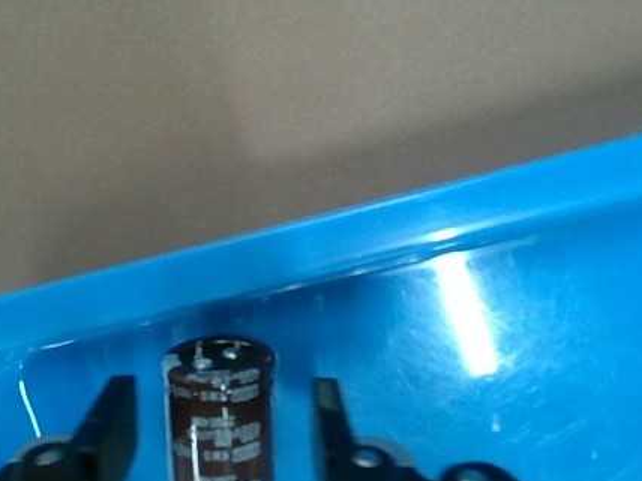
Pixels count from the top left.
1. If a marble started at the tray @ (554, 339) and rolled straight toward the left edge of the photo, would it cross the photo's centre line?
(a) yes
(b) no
a
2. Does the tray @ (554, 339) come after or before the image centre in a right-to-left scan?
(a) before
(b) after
a
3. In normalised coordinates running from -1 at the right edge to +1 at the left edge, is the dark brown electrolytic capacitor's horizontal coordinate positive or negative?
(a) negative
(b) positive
b
